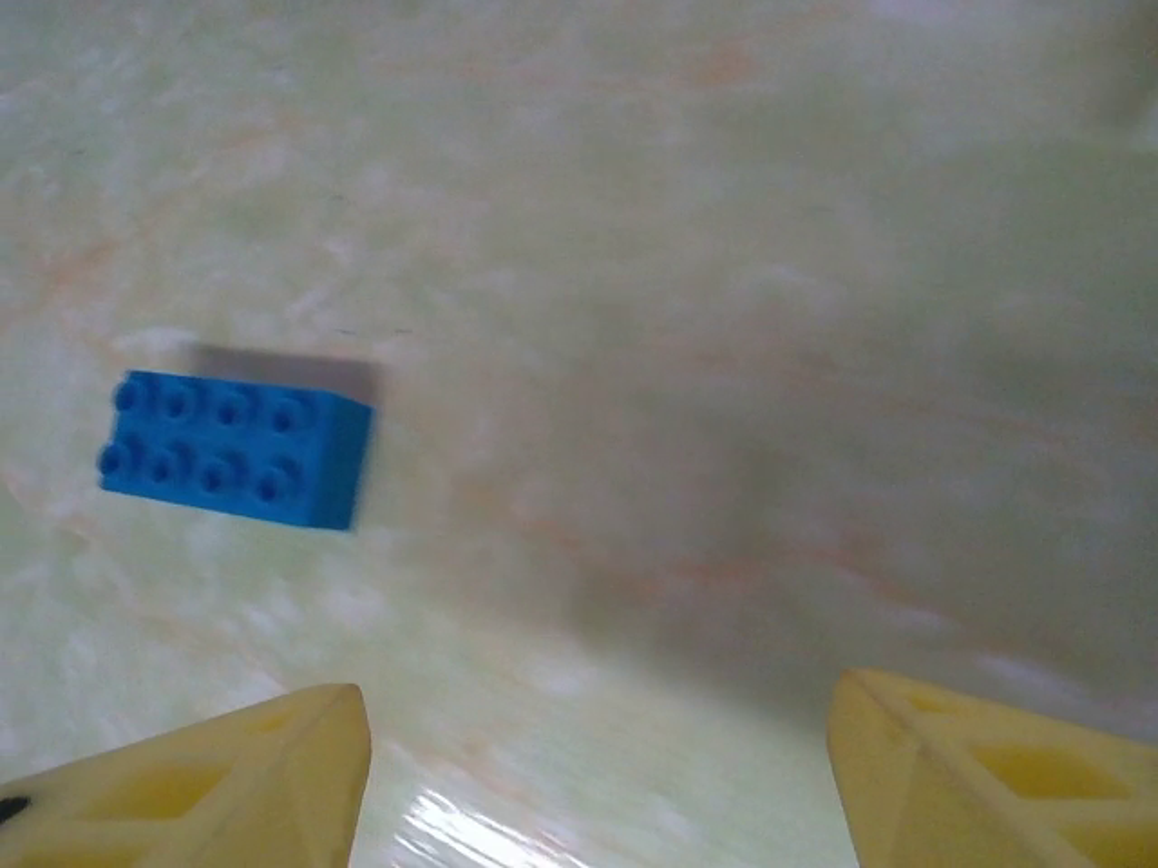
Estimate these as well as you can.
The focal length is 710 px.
[INFO] object length the blue lego: 6.5 cm
[INFO] lens-to-blue lego distance: 16.5 cm
[INFO] width of the blue lego: 3.1 cm
